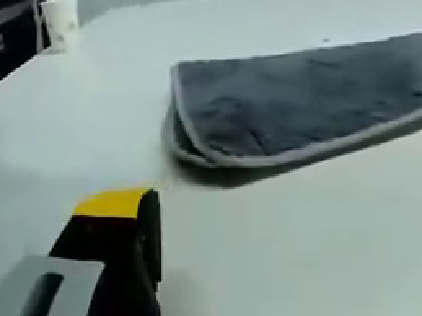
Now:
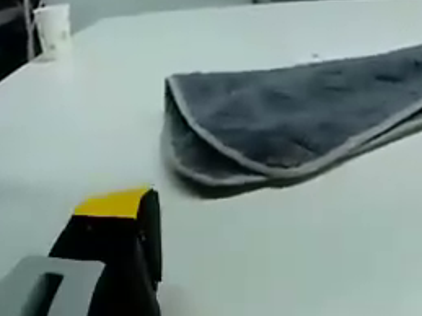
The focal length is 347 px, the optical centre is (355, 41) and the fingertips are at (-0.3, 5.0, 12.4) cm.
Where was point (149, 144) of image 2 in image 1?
[153, 130]
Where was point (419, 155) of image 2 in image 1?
out of view
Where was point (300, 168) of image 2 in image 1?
[305, 156]
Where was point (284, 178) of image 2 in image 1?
[288, 167]
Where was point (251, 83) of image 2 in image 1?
[258, 70]
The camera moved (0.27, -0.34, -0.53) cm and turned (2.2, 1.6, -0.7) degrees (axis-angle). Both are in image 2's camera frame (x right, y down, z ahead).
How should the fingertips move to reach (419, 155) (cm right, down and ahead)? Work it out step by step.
Same point in image 1: out of view, so can't triangulate
Depth ~ 22.5 cm
Right of the camera ~ 4.4 cm
Down from the camera ~ 7.8 cm
Offset = (right, down, depth) - fingertips = (4.4, 7.8, 22.5) - (-0.3, 5.0, 12.4) = (4.7, 2.8, 10.1) cm
Between the fingers? no
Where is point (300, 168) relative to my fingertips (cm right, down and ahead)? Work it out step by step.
Same point in image 1: (305, 156)
Lens distortion: small
With the camera's turn undone = (305, 156) rotated by (-2.2, -1.6, 0.7) degrees = (293, 171)
Shift in x = 293 - 300 = -7 px, too small to triangulate
Depth ~ 19.6 cm
Right of the camera ~ -3.3 cm
Down from the camera ~ 7.6 cm
Offset = (right, down, depth) - fingertips = (-3.3, 7.6, 19.6) - (-0.3, 5.0, 12.4) = (-3.0, 2.6, 7.2) cm
Between the fingers? no
